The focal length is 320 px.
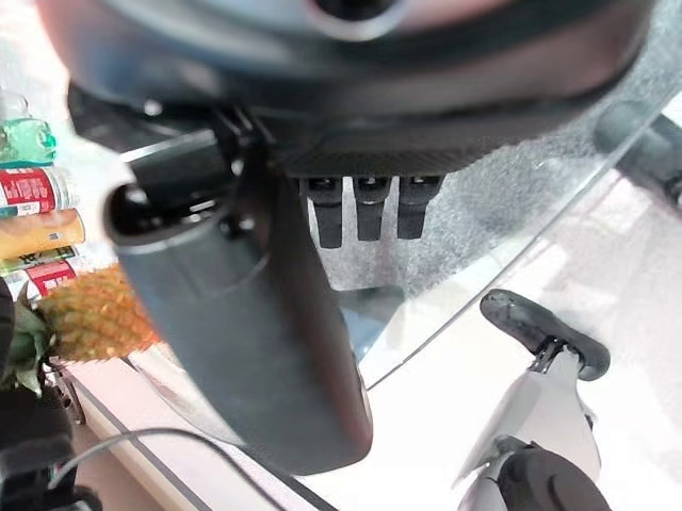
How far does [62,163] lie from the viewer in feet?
1.486

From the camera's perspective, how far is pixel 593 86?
0.156 feet

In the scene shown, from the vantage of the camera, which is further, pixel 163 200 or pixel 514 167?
pixel 514 167

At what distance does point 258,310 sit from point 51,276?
1.814ft

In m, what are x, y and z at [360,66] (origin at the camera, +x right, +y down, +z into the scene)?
(0.003, -0.026, 0.042)

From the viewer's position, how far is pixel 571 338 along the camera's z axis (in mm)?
513

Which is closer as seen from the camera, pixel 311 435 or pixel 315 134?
pixel 315 134

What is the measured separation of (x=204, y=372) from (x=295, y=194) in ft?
0.128

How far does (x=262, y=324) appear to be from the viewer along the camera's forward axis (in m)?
0.056

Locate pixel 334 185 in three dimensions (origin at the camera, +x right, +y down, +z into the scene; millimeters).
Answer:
(-2, -30, 120)

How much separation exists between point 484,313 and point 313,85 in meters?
0.583

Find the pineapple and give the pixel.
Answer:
(91, 313)

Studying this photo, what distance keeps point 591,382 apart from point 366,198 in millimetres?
610

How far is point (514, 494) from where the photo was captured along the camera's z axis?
22.2cm

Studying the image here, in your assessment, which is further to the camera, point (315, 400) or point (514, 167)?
point (514, 167)

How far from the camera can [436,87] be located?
0.045 meters

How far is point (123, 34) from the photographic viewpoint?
0.131ft

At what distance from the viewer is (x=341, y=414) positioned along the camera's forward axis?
79 millimetres
